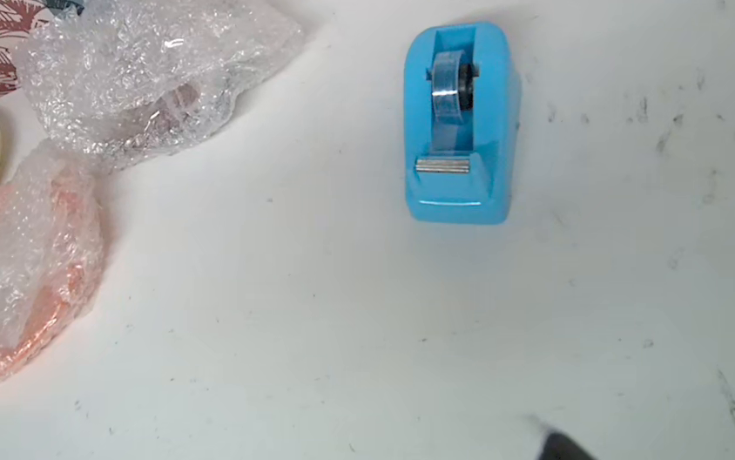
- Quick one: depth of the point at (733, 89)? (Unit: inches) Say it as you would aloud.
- Thirteen inches.
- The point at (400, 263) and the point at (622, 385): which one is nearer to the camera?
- The point at (622, 385).
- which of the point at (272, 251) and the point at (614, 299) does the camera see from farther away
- The point at (272, 251).
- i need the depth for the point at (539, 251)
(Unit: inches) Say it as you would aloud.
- Thirteen inches.
